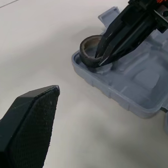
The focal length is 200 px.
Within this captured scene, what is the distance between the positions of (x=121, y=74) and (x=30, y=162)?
0.18m

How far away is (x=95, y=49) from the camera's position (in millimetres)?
245

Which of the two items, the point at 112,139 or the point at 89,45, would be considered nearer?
the point at 112,139

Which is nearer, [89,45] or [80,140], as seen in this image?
[80,140]

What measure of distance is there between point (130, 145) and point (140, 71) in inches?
3.69

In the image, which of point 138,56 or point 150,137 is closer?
point 150,137

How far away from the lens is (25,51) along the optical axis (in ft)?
0.89

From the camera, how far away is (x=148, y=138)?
0.20 m

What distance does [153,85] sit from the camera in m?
0.23

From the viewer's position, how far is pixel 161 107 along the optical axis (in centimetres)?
20.6

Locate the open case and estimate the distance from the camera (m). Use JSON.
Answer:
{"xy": [158, 92], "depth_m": 0.223}

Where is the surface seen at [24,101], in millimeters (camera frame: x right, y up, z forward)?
(-22, -7, 78)

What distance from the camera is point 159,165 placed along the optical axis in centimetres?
18.2

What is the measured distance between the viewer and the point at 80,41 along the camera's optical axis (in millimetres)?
284

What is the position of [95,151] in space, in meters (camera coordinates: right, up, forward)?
(0.012, -0.065, 0.192)

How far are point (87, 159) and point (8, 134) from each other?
0.14 meters

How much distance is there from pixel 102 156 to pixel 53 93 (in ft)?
0.38

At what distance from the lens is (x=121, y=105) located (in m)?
0.22
